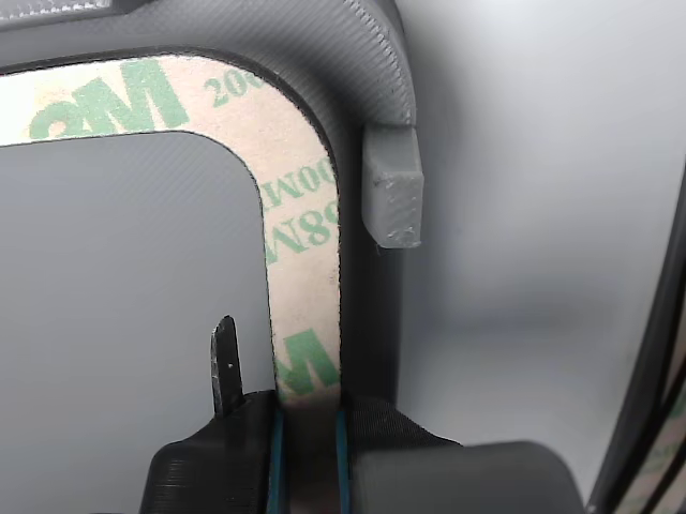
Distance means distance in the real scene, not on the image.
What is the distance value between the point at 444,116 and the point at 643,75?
5.3 centimetres

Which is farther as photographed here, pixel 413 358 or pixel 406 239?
pixel 413 358

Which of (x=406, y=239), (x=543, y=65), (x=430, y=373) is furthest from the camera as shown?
(x=430, y=373)

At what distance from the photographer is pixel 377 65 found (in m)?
0.12

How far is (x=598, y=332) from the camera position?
0.683ft

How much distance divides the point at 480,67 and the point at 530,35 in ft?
0.05

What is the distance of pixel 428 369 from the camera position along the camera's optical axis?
21.6 centimetres

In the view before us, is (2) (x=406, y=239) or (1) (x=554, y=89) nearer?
(2) (x=406, y=239)

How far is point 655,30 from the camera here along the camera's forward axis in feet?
0.52

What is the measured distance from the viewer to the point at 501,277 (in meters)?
0.20

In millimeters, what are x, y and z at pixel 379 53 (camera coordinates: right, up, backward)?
(4, 35, -114)

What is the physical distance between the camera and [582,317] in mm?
205

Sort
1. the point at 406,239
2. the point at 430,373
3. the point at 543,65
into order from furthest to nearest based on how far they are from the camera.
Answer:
the point at 430,373
the point at 543,65
the point at 406,239

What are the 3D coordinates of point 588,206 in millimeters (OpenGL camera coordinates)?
(61, 18, -185)

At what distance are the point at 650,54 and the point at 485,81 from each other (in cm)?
4.4

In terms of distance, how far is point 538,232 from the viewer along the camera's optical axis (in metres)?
0.19

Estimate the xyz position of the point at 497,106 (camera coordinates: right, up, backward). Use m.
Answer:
(0.034, 0.040, -0.172)

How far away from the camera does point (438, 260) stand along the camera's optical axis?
196 mm

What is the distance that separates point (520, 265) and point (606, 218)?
27 millimetres

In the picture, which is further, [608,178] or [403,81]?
[608,178]

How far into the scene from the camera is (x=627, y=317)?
0.673 ft

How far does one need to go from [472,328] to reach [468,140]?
5.7 cm
